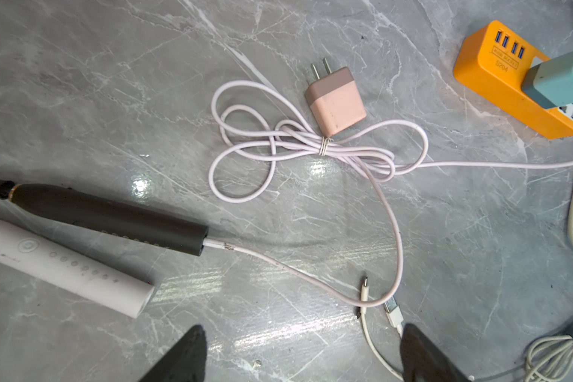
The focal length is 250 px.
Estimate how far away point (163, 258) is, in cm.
21.9
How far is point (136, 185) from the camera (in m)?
0.21
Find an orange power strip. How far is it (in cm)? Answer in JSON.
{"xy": [497, 57], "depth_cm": 25.1}
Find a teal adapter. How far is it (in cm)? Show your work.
Position in the image: (559, 82)
Edges: (557, 56), (572, 102)
Size in the image = √((572 − 557)² + (102 − 56)²) = 48 px
Physical size ≈ 4.3 cm
Distance from the camera = focal length × physical size / size in the image = 250 × 4.3 / 48 = 22.4 cm
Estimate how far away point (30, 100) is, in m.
0.20
